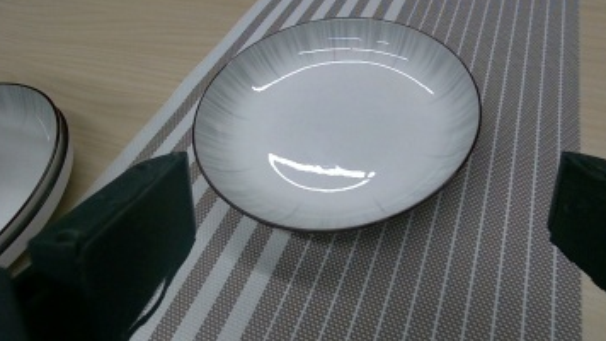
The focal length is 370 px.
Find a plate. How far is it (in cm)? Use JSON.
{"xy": [337, 120], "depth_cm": 27.0}
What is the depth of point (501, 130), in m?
0.25
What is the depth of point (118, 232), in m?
0.06
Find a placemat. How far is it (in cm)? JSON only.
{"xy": [455, 273], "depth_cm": 19.3}
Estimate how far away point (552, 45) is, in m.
0.30
